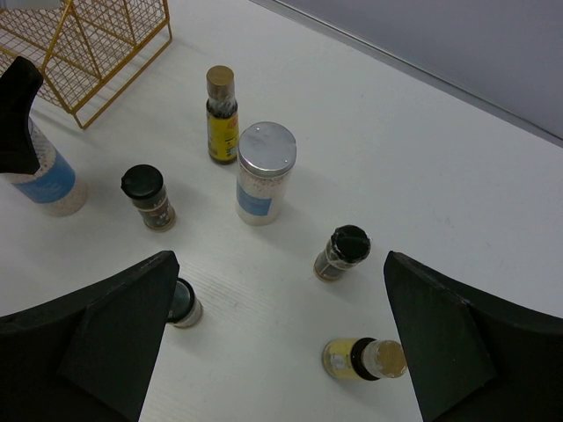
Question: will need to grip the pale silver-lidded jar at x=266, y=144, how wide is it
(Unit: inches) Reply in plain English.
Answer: Around 2.1 inches, I'd say.

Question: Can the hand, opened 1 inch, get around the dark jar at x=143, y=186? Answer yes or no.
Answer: no

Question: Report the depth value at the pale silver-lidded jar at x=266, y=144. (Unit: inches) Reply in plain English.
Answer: I'd estimate 13.1 inches.

